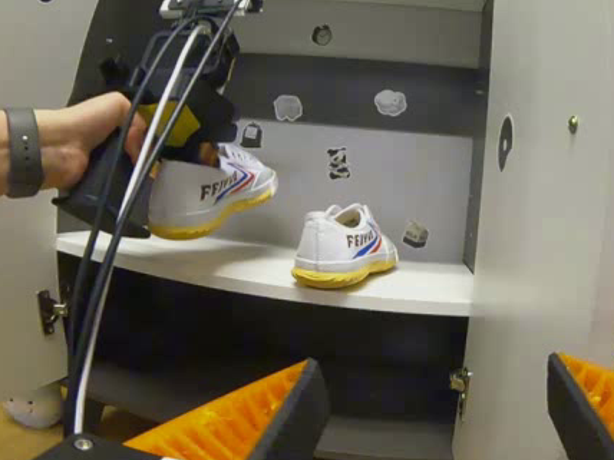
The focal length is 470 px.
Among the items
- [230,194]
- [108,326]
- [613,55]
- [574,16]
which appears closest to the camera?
[613,55]

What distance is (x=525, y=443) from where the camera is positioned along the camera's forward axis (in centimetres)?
18.9

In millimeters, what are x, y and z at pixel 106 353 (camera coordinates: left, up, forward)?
(283, -199, 571)

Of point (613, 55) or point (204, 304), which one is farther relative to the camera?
point (204, 304)

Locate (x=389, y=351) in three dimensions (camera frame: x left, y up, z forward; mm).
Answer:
(-111, -206, 649)

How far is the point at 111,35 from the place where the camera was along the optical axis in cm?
52.1

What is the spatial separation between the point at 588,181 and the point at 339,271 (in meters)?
0.302

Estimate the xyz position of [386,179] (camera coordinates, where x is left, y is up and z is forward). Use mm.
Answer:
(-120, 86, 684)

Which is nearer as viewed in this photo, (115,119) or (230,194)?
(115,119)

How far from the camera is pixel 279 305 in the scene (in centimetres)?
67.7

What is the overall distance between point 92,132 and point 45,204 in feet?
0.764

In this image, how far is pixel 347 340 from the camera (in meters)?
0.660

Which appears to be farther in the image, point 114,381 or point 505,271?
point 114,381

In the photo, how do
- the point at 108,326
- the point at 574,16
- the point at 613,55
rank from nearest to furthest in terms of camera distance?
the point at 613,55, the point at 574,16, the point at 108,326

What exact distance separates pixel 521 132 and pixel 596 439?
22.0 cm

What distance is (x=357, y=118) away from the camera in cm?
68.1

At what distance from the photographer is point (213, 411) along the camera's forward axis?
12.3 centimetres

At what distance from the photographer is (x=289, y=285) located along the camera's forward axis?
0.452 m

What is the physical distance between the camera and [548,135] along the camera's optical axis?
20.2 centimetres

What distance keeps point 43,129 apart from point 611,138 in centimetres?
31.6

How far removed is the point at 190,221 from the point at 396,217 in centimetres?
35.3

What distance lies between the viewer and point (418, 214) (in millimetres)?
681

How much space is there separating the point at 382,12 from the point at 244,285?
1.735 feet
